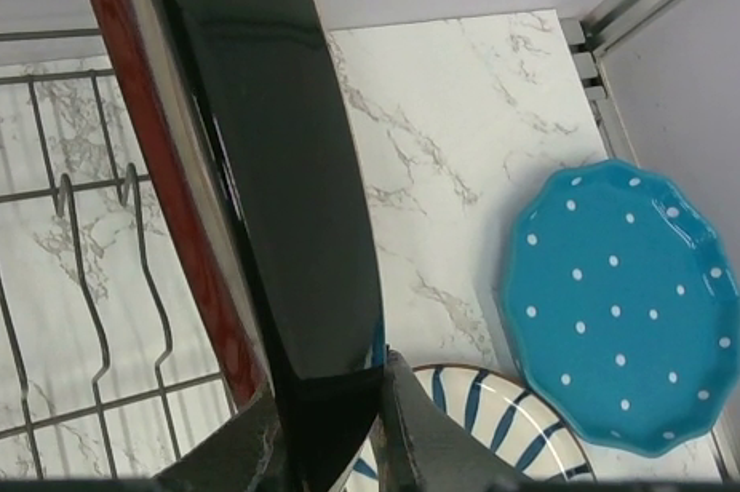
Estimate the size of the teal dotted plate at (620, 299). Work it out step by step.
Actual size: about 19.4 cm
Edges: (567, 170), (674, 445)
Size in pixels = sqrt((674 - 567)^2 + (445 - 170)^2) = 295 px
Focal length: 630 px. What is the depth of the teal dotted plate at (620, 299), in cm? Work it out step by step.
Depth = focal length * actual size / size in pixels = 630 * 19.4 / 295 = 41.4 cm
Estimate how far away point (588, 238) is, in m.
0.430
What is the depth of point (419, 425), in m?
0.097
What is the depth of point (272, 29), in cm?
10.0
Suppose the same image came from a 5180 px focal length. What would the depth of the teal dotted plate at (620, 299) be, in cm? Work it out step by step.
Depth = focal length * actual size / size in pixels = 5180 * 19.4 / 295 = 340.7 cm
